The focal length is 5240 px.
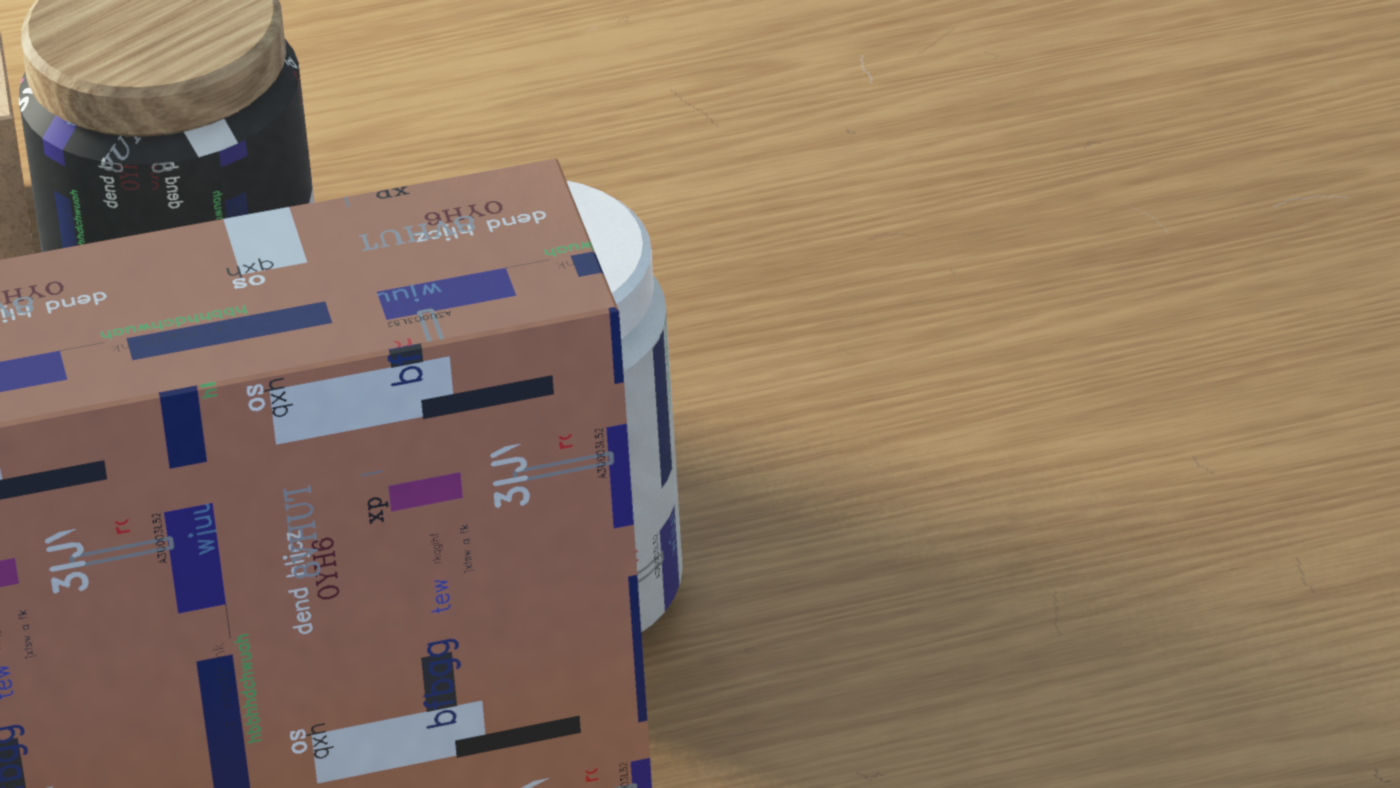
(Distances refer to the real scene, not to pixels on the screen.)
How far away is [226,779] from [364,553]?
6.7 centimetres

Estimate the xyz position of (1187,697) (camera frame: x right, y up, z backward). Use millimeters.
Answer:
(120, -74, -1286)

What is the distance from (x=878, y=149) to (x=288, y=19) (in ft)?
0.616

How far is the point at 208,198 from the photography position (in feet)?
4.310

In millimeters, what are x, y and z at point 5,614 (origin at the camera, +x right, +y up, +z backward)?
(-148, -47, -1115)

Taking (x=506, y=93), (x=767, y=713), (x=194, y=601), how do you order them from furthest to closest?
(x=506, y=93), (x=767, y=713), (x=194, y=601)

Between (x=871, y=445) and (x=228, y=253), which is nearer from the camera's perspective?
(x=228, y=253)

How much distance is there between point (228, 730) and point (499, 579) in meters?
0.069

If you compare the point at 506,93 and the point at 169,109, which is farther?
the point at 506,93

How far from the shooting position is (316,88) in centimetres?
151.2

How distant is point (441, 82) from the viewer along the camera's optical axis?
1511 millimetres

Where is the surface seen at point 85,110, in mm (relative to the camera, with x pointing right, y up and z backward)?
(-153, 70, -1302)

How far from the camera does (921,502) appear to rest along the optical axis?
1.350 m

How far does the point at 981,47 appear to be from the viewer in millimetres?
1513

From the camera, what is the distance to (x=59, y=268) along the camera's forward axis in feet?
3.699

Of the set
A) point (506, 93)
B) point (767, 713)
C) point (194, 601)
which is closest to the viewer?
point (194, 601)

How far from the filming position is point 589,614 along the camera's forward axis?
115.6 centimetres

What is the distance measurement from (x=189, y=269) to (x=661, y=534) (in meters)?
0.208

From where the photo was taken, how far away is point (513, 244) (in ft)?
3.697

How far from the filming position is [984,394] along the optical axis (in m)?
1.385

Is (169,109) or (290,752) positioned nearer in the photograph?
(290,752)

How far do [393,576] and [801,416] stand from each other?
265mm

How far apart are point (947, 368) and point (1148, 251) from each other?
0.075m
